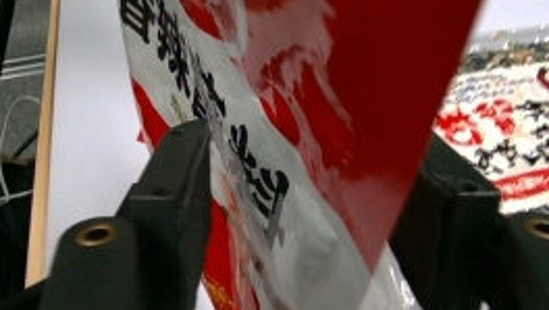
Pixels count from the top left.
### quick q: the point at (510,192) farther from cam than the point at (537,248)?
yes

### Check whether the distance from the camera to the point at (165,105) exceeds 9.3 centimeters.
yes

### Please tell me the depth of the point at (523,26) as seen from the camera. [centimetres]
34.4

### Need depth of the point at (483,238) from the camera. [centimetres]
7.5

